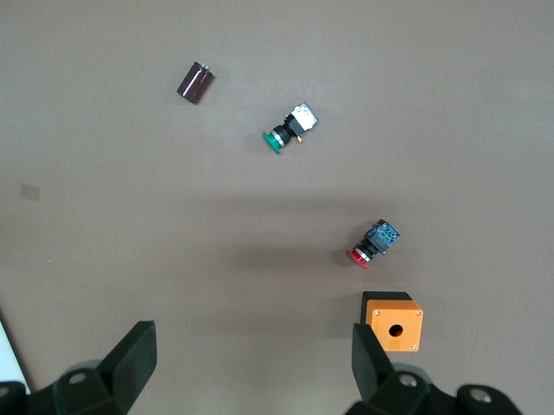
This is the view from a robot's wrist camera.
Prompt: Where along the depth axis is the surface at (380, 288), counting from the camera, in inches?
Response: 22.1 inches

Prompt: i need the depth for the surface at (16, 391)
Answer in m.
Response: 0.114 metres

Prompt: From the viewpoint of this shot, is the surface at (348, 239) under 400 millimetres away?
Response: no

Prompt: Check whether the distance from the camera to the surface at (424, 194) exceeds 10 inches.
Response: yes

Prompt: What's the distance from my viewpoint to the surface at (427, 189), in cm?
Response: 52.7 centimetres

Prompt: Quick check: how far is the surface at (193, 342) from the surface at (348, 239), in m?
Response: 0.322 metres

